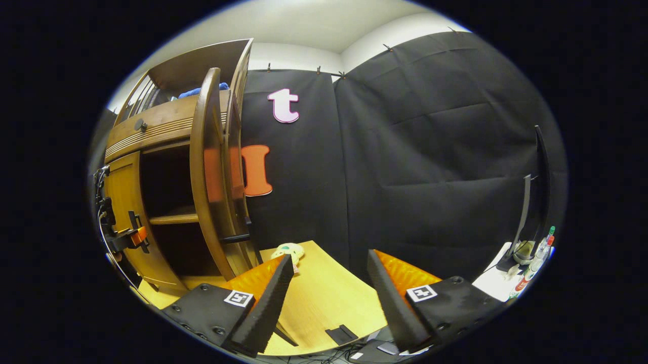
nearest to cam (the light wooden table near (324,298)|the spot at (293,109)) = The light wooden table near (324,298)
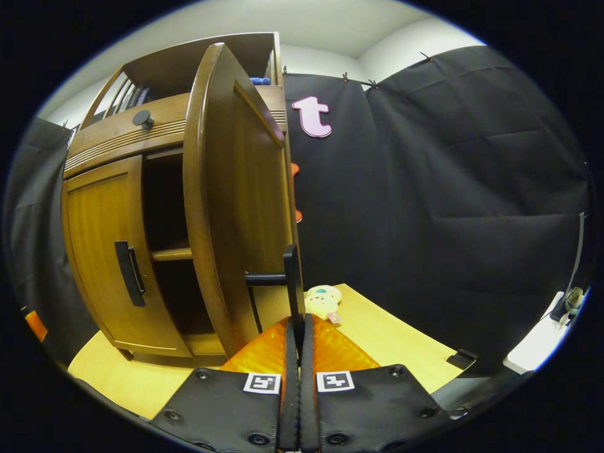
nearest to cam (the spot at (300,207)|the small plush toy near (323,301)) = The small plush toy near (323,301)
